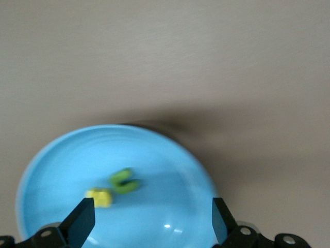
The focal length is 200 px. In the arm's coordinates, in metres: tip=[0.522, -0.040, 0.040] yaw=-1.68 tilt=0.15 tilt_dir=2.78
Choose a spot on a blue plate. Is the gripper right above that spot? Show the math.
Blue plate: at (61, 154)
Spot straight below the gripper: (157, 178)
Gap right in the picture ≈ -0.092 m
Gap up in the picture ≈ 0.030 m
Picture right, in the arm's axes = (cos(yaw), sin(yaw)) = (cos(-1.68), sin(-1.68)) = (-0.109, -0.994)
Picture up, in the arm's axes = (-sin(yaw), cos(yaw)) = (0.994, -0.109)
Move = gap right × picture right + gap up × picture up = -0.092 × (-0.109, -0.994) + 0.030 × (0.994, -0.109) = (0.040, 0.088) m
Goal = tip + move = (0.522, -0.040) + (0.040, 0.088) = (0.562, 0.048) m
Length of the move = √(0.040² + 0.088²) = 0.097 m
Lined up (within 0.02 m)? 0.097 ≥ 0.02, so no
